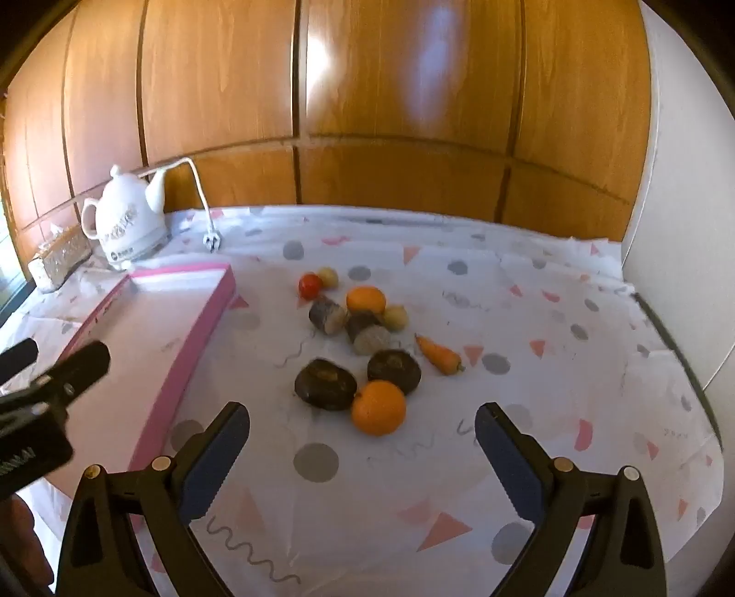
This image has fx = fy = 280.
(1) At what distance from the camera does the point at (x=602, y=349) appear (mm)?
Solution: 263
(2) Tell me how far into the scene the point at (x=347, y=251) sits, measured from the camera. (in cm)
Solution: 37.4
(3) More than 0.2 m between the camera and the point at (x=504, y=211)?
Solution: yes
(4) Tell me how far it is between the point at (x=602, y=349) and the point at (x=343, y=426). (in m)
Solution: 0.334
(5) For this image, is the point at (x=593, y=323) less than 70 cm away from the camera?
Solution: yes
